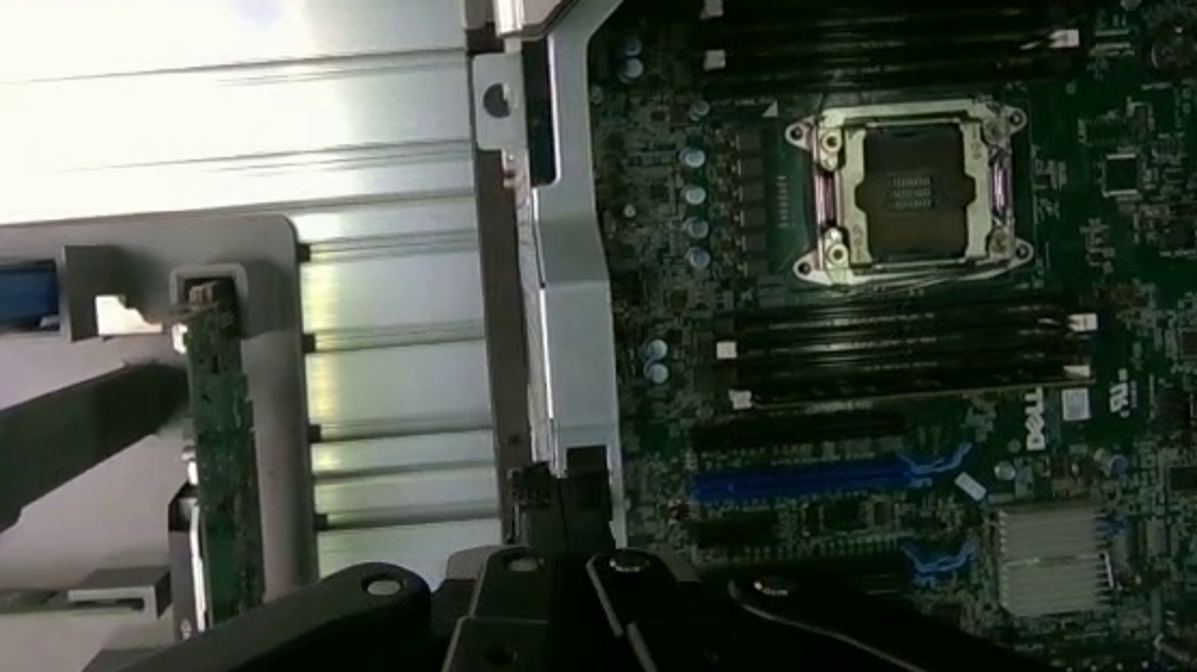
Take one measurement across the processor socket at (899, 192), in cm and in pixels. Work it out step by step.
Physical span ~ 8.3 cm
Edges: (815, 197), (1011, 187)
Apparent span = sqrt((1011 - 815)**2 + (197 - 187)**2) = 196 px
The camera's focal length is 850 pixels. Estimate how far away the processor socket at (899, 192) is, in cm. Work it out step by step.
Distance from the camera = focal length * physical span / apparent span = 850 * 8.3 / 196 = 36.0 cm
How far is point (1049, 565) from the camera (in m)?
0.355
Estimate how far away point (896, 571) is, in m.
0.359
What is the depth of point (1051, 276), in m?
0.356
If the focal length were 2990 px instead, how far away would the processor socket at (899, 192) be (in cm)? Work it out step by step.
Distance from the camera = focal length * physical span / apparent span = 2990 * 8.3 / 196 = 126.6 cm
